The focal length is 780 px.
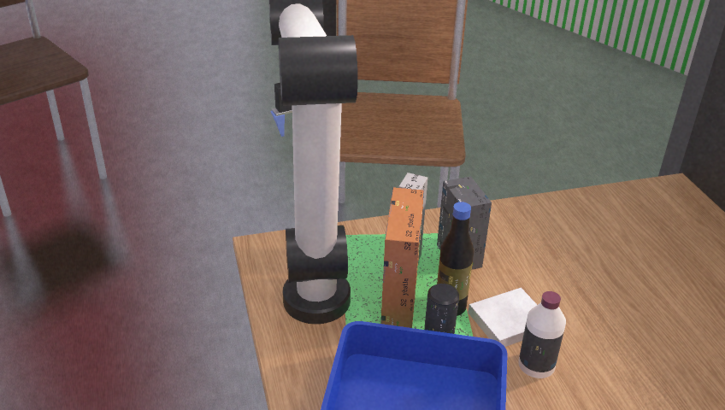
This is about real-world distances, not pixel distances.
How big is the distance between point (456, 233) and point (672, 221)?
2.055ft

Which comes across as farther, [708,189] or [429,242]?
[708,189]

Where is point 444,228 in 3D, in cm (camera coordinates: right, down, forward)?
(16.4, 4.7, 157.5)

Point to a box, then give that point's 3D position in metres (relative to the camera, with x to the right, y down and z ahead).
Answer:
[401, 257], at (0.066, 0.089, 1.324)

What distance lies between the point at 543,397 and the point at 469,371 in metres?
0.129

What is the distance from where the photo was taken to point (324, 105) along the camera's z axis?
1.121 meters

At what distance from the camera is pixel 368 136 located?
2.482 m

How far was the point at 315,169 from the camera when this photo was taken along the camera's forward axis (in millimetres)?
1209

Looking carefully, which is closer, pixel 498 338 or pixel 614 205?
pixel 498 338

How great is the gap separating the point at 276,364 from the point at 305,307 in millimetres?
121

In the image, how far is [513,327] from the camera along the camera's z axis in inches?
55.41

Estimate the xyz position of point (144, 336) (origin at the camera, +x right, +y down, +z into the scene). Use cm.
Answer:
(-66.5, 40.2, 238.2)

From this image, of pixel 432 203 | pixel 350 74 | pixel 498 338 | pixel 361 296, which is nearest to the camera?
pixel 350 74

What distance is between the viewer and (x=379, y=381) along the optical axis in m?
1.324

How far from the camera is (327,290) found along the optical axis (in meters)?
1.427

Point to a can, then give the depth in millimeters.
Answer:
(441, 308), 1301 millimeters

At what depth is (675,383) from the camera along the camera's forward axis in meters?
1.338

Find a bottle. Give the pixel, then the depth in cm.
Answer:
(542, 337), 128.7 cm

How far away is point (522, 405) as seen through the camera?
4.243 ft

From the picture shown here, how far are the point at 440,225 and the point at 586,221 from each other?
0.352 metres
